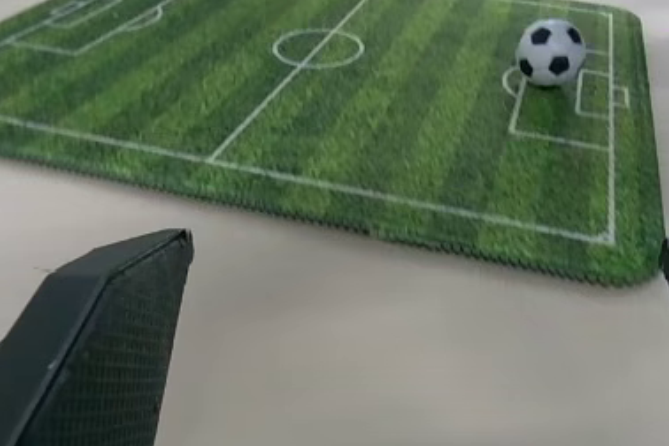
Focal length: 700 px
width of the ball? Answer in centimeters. 2.4
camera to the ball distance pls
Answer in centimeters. 23.3
